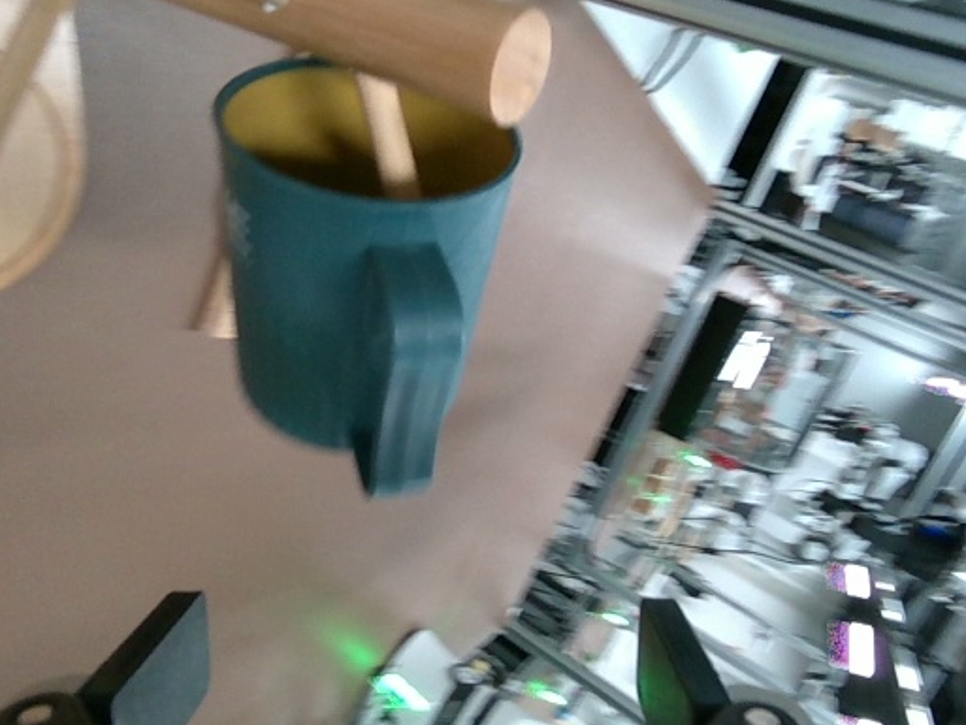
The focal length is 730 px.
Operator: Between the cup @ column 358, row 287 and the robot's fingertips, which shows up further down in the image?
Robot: In the image, the robot's fingertips appear further down.
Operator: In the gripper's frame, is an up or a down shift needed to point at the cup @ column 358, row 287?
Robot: It's up in the gripper's frame.
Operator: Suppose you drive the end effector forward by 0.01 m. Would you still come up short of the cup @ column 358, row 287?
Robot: yes
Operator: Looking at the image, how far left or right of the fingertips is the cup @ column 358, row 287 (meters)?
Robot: Estimate: 0.019 m left.
